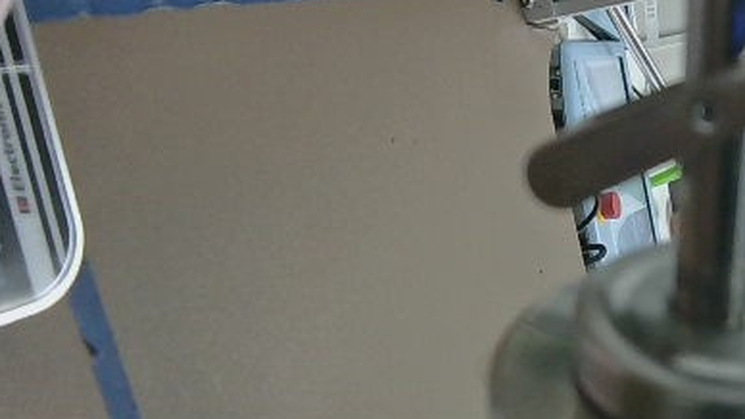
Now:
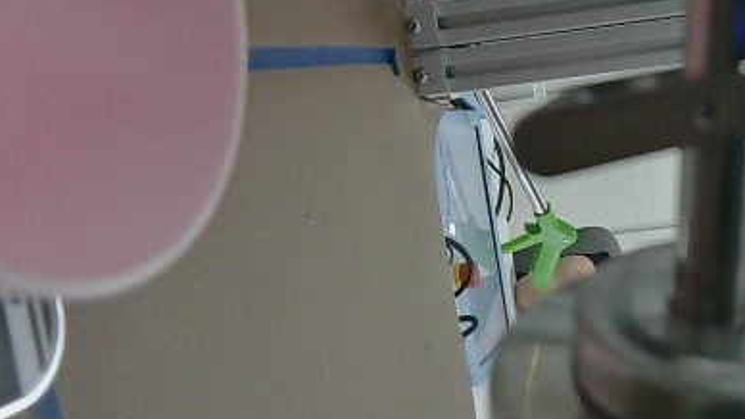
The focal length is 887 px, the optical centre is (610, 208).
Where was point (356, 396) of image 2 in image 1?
[452, 319]
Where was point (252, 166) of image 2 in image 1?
[325, 90]
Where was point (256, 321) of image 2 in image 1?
[331, 242]
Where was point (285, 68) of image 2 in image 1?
out of view
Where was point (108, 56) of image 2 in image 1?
out of view
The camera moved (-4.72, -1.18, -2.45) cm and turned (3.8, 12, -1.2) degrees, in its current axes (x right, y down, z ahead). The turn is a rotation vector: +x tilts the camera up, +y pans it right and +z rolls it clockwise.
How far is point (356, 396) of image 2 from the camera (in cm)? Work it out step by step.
Same point in image 1: (452, 319)
Lens distortion: small
Corrected for the turn = (452, 319) rotated by (-3.8, -12, 1.2) degrees = (244, 383)
Parallax in x = 244 - 356 = -112 px
Pixels from centre = 244 - 610 = -366 px
Depth = (focal length · move right - pixels from centre · move ahead) / parallax = (887 · (-4.72) - (-366) · (-2.45)) / (-112) = (-4186.64 - 896.7) / (-112) = -5083.34 / (-112) = 45.4 cm
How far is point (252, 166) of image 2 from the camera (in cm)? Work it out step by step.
Same point in image 1: (325, 90)
Lens distortion: small
Corrected for the turn = (325, 90) rotated by (-3.8, -12, 1.2) degrees = (107, 133)
Parallax in x = 107 - 252 = -145 px
Pixels from centre = 107 - 610 = -503 px
Depth = (focal length · move right - pixels from centre · move ahead) / parallax = (887 · (-4.72) - (-503) · (-2.45)) / (-145) = (-4186.64 - 1232.35) / (-145) = -5418.99 / (-145) = 37.4 cm
